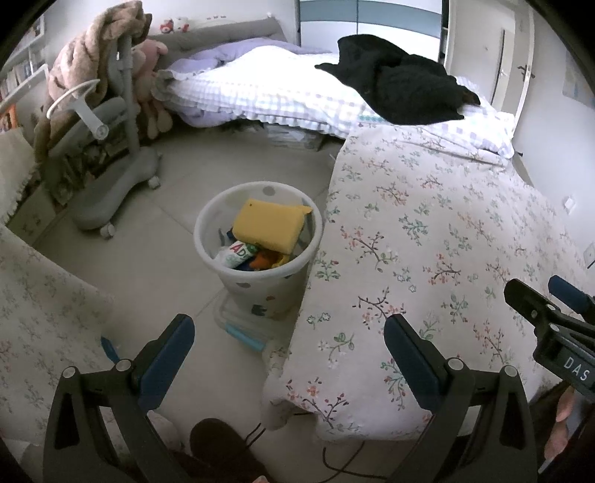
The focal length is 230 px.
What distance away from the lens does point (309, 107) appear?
607 mm

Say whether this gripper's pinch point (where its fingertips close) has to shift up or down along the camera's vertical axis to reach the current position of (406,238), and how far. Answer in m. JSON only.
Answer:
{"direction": "up", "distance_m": 0.050}

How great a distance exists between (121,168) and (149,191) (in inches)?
8.97

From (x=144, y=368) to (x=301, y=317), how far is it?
0.179 m

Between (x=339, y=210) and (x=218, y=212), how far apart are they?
19.2cm

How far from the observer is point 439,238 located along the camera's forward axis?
27.0 cm

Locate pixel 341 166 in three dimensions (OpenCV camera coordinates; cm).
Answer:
(9.2, -15.2, 38.8)

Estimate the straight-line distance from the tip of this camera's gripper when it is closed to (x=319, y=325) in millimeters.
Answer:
98

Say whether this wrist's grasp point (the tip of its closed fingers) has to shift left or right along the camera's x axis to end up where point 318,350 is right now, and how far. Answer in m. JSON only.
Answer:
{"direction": "right", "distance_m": 0.026}

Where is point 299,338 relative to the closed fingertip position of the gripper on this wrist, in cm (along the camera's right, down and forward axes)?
(0.9, 5.1, 8.0)

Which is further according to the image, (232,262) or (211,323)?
(211,323)

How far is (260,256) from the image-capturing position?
1.054 feet

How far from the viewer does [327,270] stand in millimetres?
255

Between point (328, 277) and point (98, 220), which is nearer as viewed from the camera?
point (328, 277)

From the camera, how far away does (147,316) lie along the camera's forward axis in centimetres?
53.4

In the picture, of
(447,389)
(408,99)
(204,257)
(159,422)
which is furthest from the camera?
(408,99)

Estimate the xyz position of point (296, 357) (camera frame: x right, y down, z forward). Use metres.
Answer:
(0.005, 0.100, 0.198)

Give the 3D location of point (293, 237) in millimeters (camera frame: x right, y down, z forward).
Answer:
(3, -17, 294)

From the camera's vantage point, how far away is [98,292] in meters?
0.386

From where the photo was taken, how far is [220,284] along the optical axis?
0.597m

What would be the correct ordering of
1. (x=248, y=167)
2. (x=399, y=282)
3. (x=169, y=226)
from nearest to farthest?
1. (x=399, y=282)
2. (x=169, y=226)
3. (x=248, y=167)

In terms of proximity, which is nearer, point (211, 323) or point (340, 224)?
point (340, 224)

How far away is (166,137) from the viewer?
126.0 centimetres

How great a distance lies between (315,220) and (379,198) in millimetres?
107

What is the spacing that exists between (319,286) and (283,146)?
37.80 inches

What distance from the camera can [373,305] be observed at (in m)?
0.220

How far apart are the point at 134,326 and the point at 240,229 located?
1.634 ft
